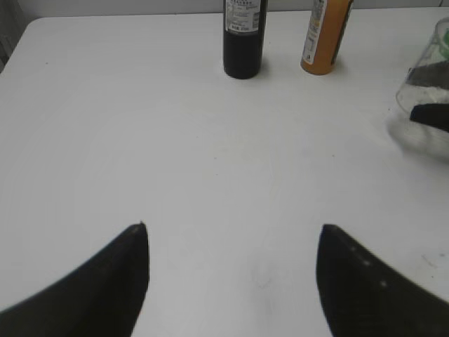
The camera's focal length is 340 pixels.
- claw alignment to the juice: Right 13.3 centimeters and up 6.4 centimeters
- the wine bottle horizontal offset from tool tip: Right 2.0 centimeters
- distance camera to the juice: 47.8 centimeters
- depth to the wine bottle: 46.6 centimeters
